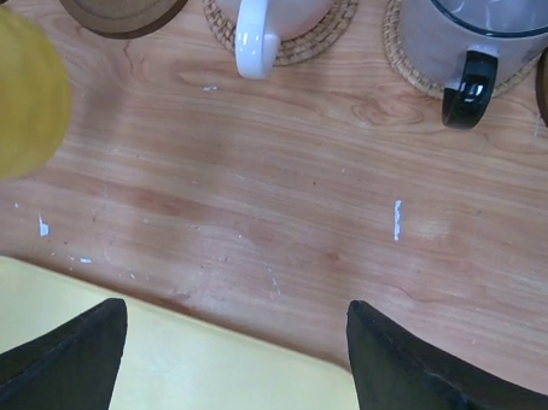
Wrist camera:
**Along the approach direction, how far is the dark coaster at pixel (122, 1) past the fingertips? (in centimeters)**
~26.5 centimeters

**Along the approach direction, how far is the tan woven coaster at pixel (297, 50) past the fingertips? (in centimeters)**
~22.2 centimeters

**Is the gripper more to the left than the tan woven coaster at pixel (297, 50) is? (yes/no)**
Yes

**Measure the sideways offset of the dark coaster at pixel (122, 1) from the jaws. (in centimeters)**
Left 8.7 centimeters

